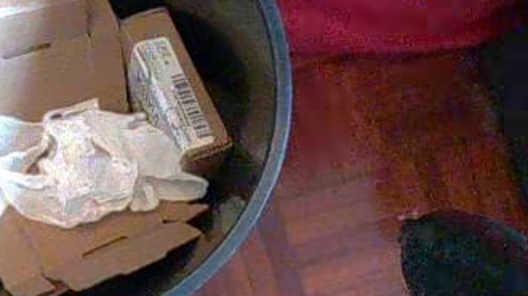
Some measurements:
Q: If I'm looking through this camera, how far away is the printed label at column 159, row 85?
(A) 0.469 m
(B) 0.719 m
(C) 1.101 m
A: (A) 0.469 m
